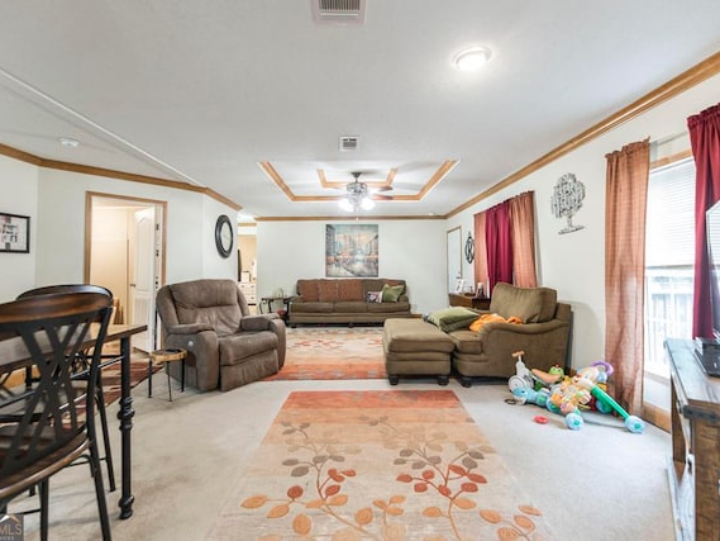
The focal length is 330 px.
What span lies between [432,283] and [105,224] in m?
6.62

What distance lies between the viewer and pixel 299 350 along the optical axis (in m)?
4.76

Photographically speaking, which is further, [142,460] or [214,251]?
[214,251]

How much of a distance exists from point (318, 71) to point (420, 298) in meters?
6.06

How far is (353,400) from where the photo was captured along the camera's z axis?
2888 millimetres

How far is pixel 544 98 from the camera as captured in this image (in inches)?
97.6

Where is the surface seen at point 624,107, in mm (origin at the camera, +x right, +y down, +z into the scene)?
(2052, -1271, 2645)

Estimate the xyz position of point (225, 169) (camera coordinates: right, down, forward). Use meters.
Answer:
(-1.66, -1.25, 4.00)

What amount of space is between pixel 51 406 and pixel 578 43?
299 cm

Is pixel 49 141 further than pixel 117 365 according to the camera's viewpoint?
No

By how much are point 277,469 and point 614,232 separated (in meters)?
3.03

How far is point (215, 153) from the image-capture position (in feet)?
11.4

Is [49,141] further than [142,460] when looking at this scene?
Yes

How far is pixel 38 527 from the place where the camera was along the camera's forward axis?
1472mm

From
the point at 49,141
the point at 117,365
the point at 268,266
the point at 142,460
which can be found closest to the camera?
the point at 142,460

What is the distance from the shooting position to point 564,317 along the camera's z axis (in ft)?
10.8

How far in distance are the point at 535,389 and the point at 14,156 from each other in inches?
221

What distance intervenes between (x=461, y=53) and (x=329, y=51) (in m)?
0.77

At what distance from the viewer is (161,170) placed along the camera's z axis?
13.1 ft

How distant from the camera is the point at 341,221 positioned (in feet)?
24.7

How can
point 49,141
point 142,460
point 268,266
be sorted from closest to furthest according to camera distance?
point 142,460, point 49,141, point 268,266

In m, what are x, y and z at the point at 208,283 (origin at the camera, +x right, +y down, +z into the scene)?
(-1.81, 0.15, 3.82)

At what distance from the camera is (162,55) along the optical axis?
74.2 inches
